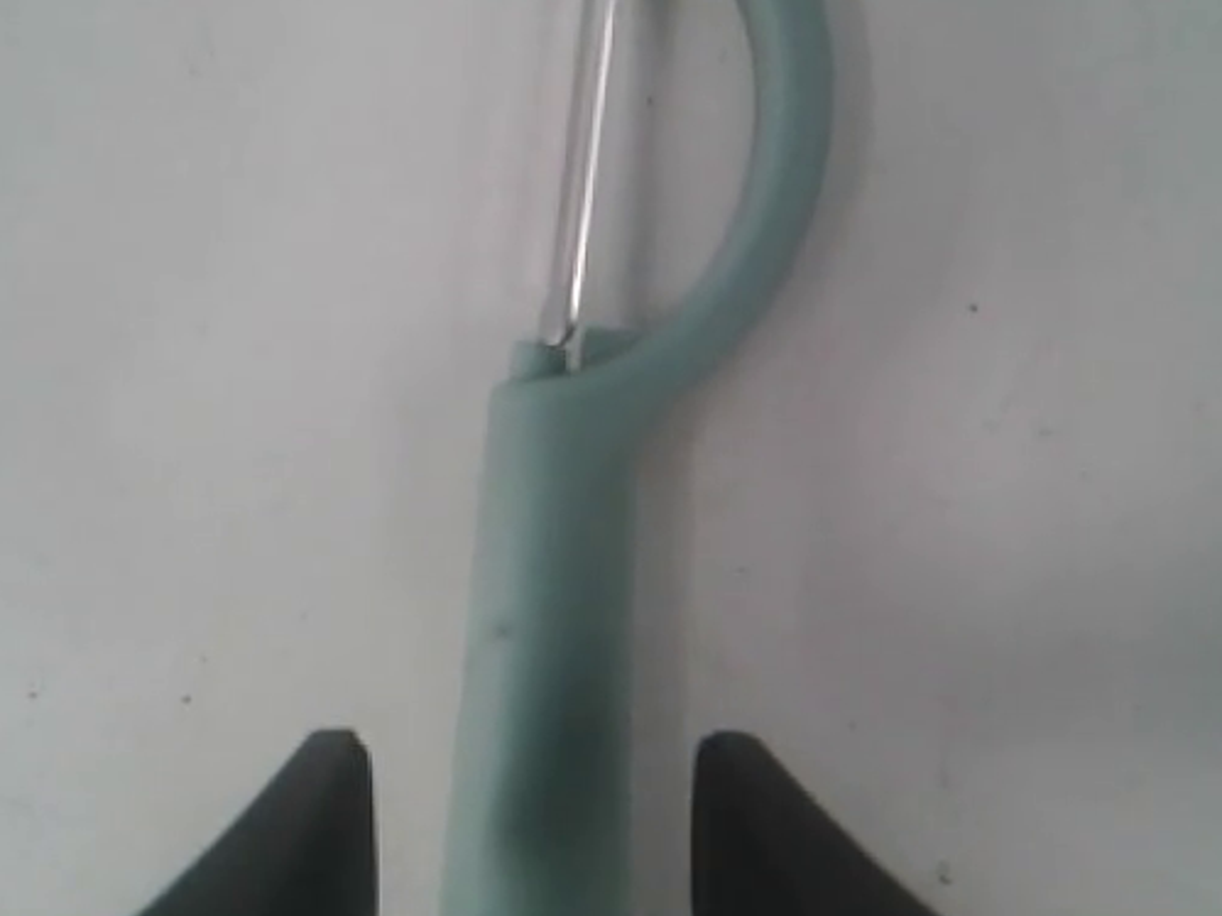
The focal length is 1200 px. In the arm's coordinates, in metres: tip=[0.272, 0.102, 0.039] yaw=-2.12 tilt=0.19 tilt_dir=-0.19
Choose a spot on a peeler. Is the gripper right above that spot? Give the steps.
Peeler: at (535, 892)
Where the gripper would land: (526, 760)
Error right in the picture ≈ 0.001 m
Error up in the picture ≈ -0.016 m
Picture right, in the arm's axes = (cos(yaw), sin(yaw)) = (cos(-2.12), sin(-2.12)) = (-0.522, -0.853)
Picture up, in the arm's axes = (-sin(yaw), cos(yaw)) = (0.853, -0.522)
Move = error right · picture right + error up · picture up = 0.001 · (-0.522, -0.853) + (-0.016) · (0.853, -0.522) = (-0.014, 0.007) m
Goal = tip + move = (0.272, 0.102) + (-0.014, 0.007) = (0.258, 0.109) m
Length of the move = √((-0.014)² + 0.007²) = 0.016 m
Lined up (within 0.02 m)? 0.016 < 0.02, so yes
